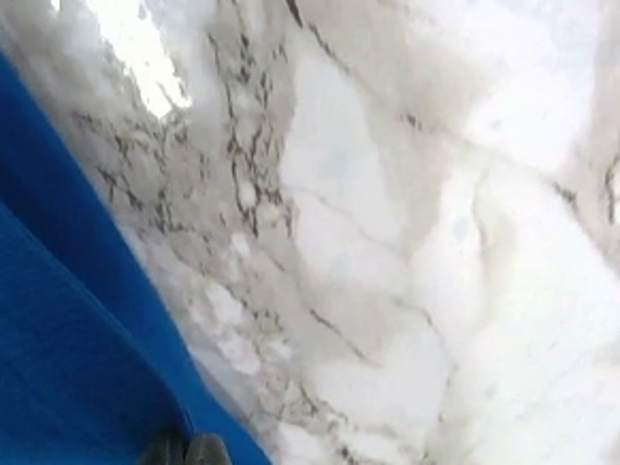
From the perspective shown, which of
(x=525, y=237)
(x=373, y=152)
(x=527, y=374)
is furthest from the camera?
(x=527, y=374)

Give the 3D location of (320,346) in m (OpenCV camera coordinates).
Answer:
(0.003, 0.030, 0.219)

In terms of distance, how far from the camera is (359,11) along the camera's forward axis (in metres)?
0.173

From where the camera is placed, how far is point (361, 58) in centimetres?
17.9

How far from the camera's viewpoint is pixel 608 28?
0.197m

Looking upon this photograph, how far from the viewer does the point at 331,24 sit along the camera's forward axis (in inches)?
6.79

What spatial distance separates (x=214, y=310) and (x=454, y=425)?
0.096 meters

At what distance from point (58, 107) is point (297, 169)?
0.175 feet

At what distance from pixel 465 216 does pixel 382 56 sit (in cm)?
5.0

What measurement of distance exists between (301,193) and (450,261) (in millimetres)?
49

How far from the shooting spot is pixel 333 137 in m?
0.187

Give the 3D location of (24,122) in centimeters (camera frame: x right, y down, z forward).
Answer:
(-5.3, -2.0, 15.4)

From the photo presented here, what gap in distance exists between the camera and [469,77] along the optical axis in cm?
19.1

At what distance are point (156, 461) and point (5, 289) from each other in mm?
59

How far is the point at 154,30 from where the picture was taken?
160 millimetres

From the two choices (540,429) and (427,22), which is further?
(540,429)

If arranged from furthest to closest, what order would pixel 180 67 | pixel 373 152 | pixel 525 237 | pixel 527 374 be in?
pixel 527 374, pixel 525 237, pixel 373 152, pixel 180 67

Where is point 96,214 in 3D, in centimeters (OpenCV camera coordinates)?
(-4.3, -0.4, 16.9)

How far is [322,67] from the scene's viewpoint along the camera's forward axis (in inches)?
6.95

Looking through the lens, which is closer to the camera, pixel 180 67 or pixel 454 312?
pixel 180 67

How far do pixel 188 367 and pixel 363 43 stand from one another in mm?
84

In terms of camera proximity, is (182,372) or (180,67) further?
(182,372)

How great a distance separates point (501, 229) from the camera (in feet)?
0.716
